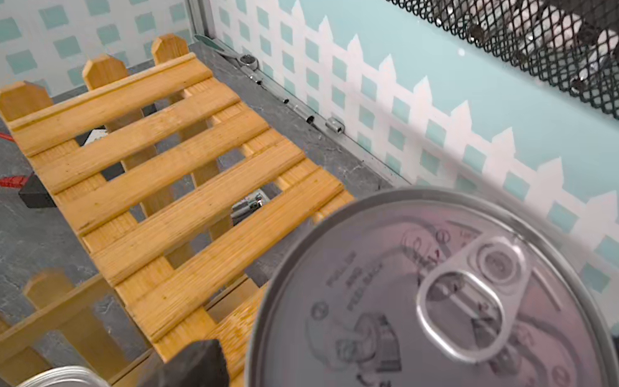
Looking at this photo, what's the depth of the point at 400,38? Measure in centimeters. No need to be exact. 49 cm from the camera.
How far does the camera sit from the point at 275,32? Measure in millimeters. It's roughly 694 mm from the lens.
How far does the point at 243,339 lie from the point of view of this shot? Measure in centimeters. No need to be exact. It's roughly 18 cm from the lens.
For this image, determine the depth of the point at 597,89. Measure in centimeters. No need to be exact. The camera is 19 cm from the point at 597,89.
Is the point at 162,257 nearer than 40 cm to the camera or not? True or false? True
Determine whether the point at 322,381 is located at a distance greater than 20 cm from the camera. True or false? False
